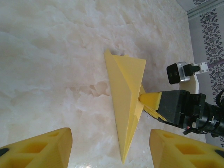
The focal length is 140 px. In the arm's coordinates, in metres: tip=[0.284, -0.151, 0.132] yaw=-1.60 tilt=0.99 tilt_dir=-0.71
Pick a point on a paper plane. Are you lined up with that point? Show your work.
Paper plane: at (127, 95)
Spot straight below the gripper: (46, 127)
Gap right in the picture ≈ 0.113 m
Gap up in the picture ≈ 0.052 m
Picture right, in the arm's axes = (cos(yaw), sin(yaw)) = (cos(-1.60), sin(-1.60)) = (-0.029, -1.000)
Picture up, in the arm's axes = (-sin(yaw), cos(yaw)) = (1.000, -0.029)
Move = gap right · picture right + gap up · picture up = 0.113 · (-0.029, -1.000) + 0.052 · (1.000, -0.029) = (0.049, -0.115) m
New position = tip + move = (0.284, -0.151) + (0.049, -0.115) = (0.333, -0.266) m
Distance to move = √(0.049² + (-0.115)²) = 0.125 m
Lined up (within 0.02 m)? 0.125 ≥ 0.02, so no
